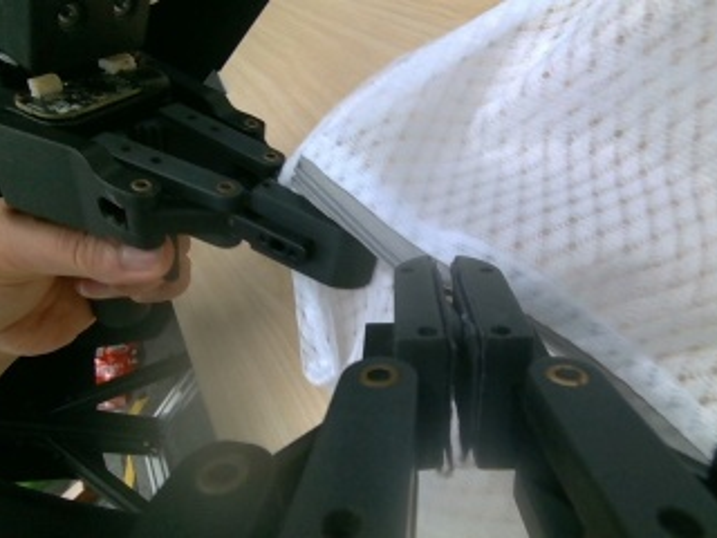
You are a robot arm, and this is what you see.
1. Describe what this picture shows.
A black gripper pinches a white mesh item along its grey strip, while a second gripper held by a person's hand reaches in from the left over a wooden surface.
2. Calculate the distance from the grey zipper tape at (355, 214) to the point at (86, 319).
around 5.4 inches
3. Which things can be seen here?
There are two black grippers, a hand, white mesh fabric with a grey strip, and a light wooden surface.
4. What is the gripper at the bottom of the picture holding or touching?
The edge of the white mesh fabric
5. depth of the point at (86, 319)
around 8.0 inches
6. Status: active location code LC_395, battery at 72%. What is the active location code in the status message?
The active location code is LC_395.
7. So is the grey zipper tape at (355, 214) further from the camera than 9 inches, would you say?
no
